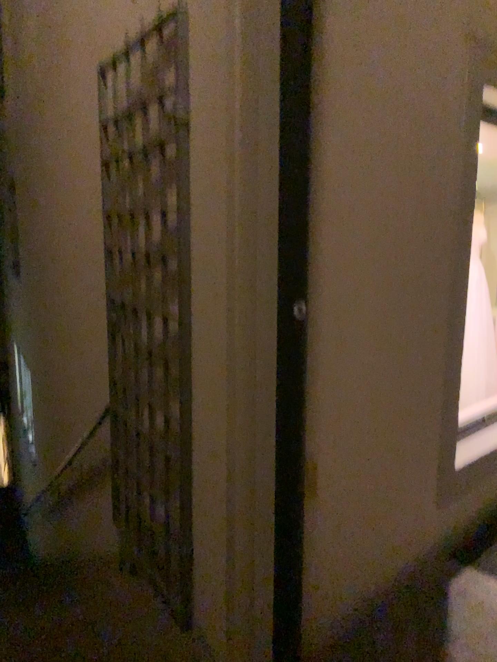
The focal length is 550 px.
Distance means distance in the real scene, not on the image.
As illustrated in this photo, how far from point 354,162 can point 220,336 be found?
0.72 meters

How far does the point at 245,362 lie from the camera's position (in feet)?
5.18

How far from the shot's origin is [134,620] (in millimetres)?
1982

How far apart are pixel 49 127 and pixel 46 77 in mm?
353

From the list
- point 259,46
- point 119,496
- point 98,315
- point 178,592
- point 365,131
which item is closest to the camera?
point 259,46

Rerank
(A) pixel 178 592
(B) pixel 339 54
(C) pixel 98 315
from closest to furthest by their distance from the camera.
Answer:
(B) pixel 339 54 < (A) pixel 178 592 < (C) pixel 98 315

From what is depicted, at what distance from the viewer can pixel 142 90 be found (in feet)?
6.74

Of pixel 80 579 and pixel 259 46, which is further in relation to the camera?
pixel 80 579

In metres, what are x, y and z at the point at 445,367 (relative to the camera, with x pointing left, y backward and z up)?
(-0.89, -2.47, -0.20)

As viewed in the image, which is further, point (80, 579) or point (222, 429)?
point (80, 579)

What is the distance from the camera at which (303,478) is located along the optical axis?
5.38 ft

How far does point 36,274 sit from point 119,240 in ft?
7.42

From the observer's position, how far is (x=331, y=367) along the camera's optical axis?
184cm

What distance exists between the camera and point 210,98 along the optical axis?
1536 mm

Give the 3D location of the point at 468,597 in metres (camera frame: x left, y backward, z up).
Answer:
(-0.87, -2.15, -1.07)

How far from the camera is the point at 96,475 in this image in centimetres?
369

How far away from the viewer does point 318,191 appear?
65.9 inches

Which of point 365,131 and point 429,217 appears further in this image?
point 429,217

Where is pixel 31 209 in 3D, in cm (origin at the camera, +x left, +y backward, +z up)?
(173, -439, 91)

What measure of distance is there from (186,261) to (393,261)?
78cm

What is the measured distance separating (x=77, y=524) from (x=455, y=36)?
3.69 m

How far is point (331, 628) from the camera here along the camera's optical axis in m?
1.98

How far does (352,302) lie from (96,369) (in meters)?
2.75
